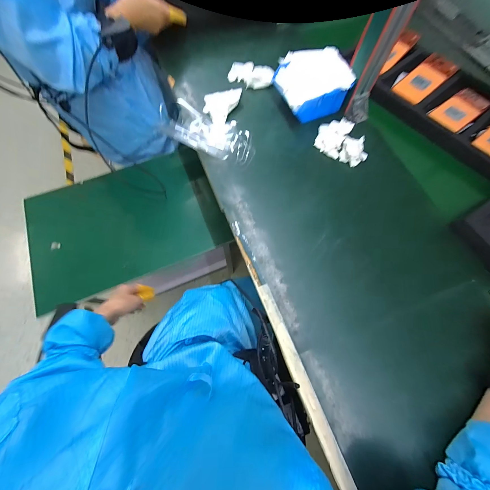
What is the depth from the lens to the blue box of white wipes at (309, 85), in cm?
49.8
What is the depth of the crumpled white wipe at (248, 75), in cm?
55.2
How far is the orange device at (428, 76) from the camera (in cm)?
52.2
